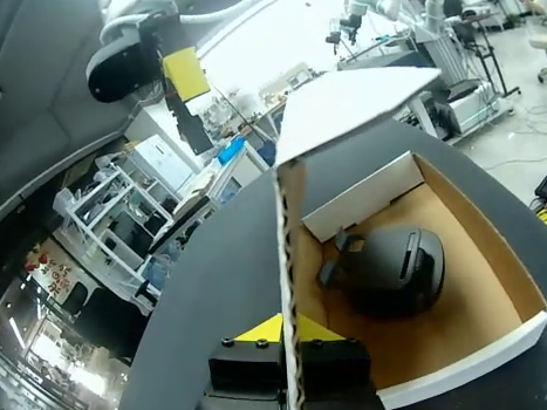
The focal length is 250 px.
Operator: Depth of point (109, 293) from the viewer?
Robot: Point (109, 293) sits about 159.0 centimeters away.
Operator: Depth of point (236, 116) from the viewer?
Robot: Point (236, 116) sits about 454.5 centimeters away.
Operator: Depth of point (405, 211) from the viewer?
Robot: Point (405, 211) sits about 21.4 centimeters away.
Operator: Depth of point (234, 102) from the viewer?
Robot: Point (234, 102) sits about 436.1 centimeters away.
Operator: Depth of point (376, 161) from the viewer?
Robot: Point (376, 161) sits about 34.9 centimeters away.
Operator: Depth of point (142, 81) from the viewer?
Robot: Point (142, 81) sits about 22.0 centimeters away.
